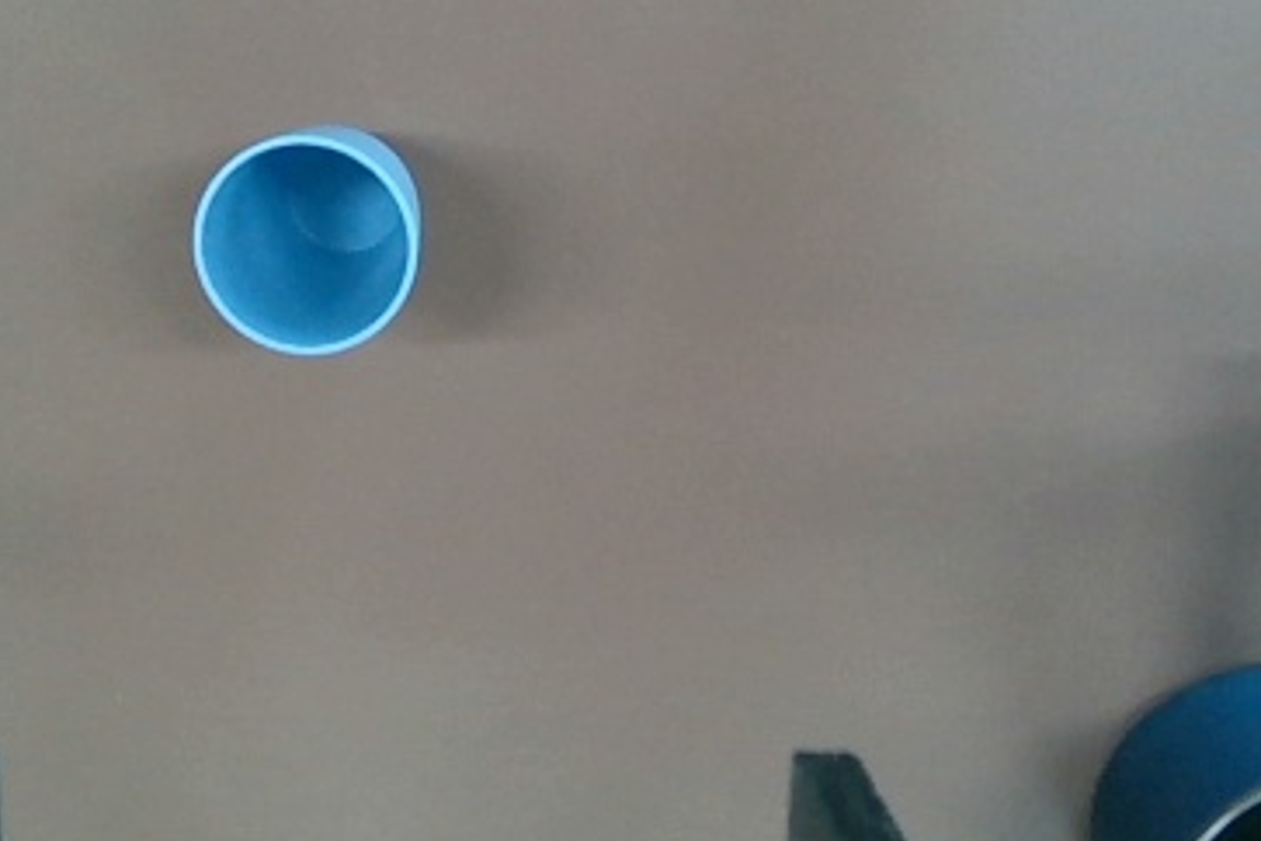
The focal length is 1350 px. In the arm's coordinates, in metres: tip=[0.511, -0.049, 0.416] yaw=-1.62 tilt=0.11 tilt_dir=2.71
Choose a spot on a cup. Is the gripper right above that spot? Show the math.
Cup: pixel (314, 217)
Going straight down, the gripper lands at: (498, 221)
Gap right in the picture ≈ -0.079 m
Gap up in the picture ≈ 0.003 m
Picture right, in the arm's axes = (cos(yaw), sin(yaw)) = (cos(-1.62), sin(-1.62)) = (-0.049, -0.999)
Picture up, in the arm's axes = (-sin(yaw), cos(yaw)) = (0.999, -0.049)
Move = gap right × picture right + gap up × picture up = -0.079 × (-0.049, -0.999) + 0.003 × (0.999, -0.049) = (0.007, 0.079) m
Goal = tip + move = (0.511, -0.049) + (0.007, 0.079) = (0.518, 0.030) m
Distance to move = √(0.007² + 0.079²) = 0.079 m
Lined up (within 0.02 m)? 0.079 ≥ 0.02, so no
